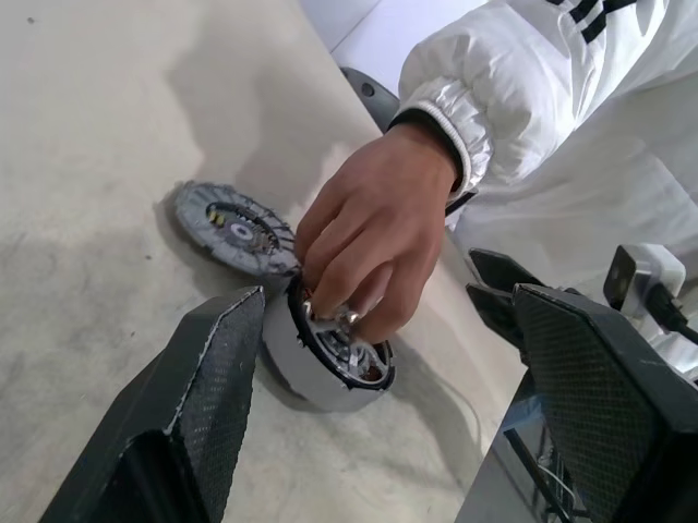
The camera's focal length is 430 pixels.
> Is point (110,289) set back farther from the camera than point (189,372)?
yes
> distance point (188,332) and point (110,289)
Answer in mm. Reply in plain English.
Between point (188,332) and point (110,289), the distance is 119 millimeters.
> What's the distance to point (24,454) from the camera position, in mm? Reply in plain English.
Point (24,454) sits 121 millimeters from the camera.
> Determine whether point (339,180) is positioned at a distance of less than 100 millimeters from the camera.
no
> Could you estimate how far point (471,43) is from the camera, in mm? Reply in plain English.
Looking through the camera, point (471,43) is about 249 millimeters away.
